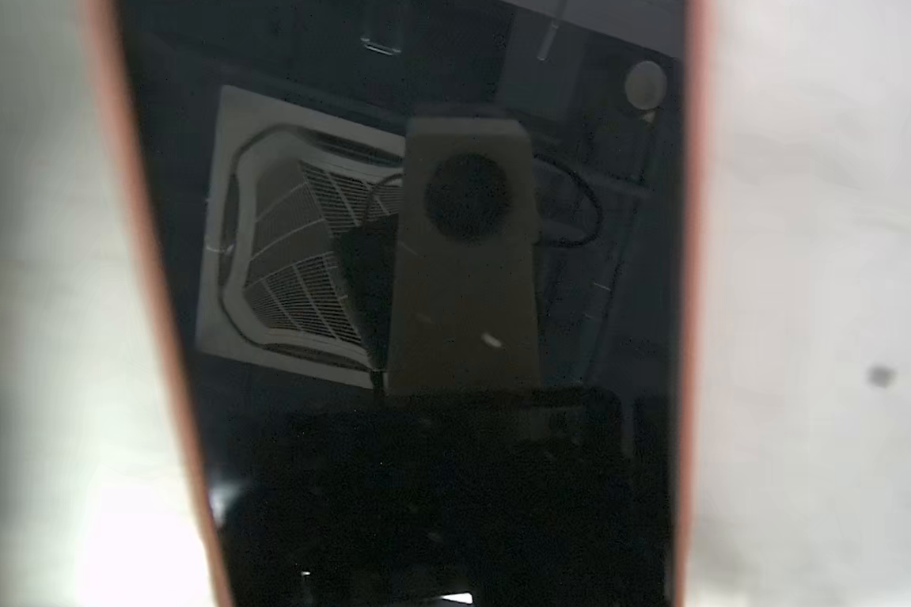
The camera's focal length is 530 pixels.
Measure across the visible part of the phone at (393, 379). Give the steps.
Physical size ~ 8.2 cm
Edge pixels: (168, 379), (690, 379)
Apparent size = 690 - 168 = 522 px
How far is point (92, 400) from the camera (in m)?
0.08
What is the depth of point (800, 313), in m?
0.09
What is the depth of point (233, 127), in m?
0.07
